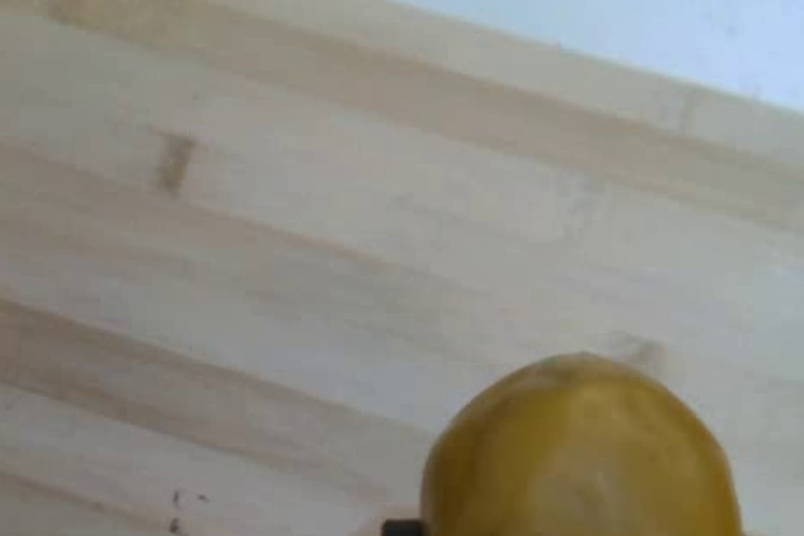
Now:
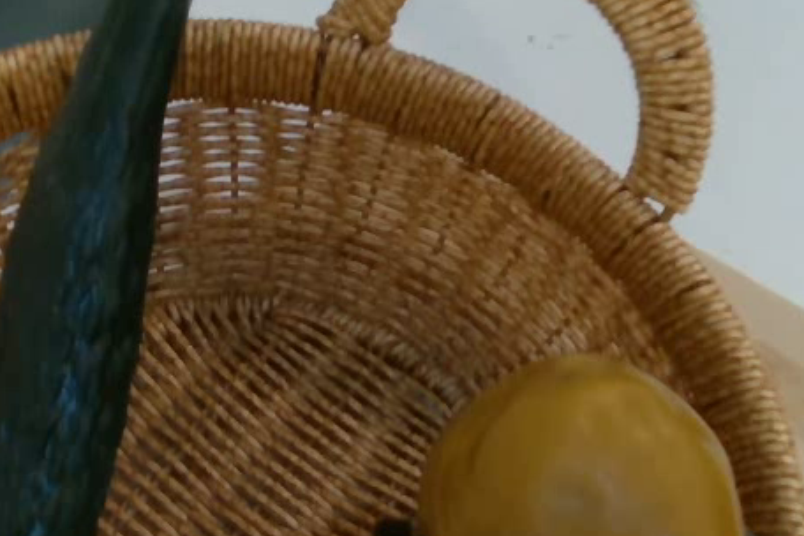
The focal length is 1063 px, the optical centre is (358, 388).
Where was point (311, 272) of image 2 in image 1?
out of view
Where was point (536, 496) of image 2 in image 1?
moved
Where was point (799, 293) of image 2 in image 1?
out of view
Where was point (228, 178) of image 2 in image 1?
out of view
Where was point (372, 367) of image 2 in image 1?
out of view
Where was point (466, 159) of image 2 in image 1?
out of view
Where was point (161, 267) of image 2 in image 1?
out of view
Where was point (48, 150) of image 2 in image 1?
out of view
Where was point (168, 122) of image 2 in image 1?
out of view
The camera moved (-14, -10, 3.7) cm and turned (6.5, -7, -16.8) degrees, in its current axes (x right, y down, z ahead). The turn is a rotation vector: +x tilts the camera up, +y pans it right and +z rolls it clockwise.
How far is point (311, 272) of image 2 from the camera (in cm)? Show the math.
Same point in image 1: out of view, so can't triangulate
Estimated depth ≈ 33.6 cm
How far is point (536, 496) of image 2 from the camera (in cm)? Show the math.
Same point in image 1: it moved, so can't triangulate
Estimated depth ≈ 14.7 cm
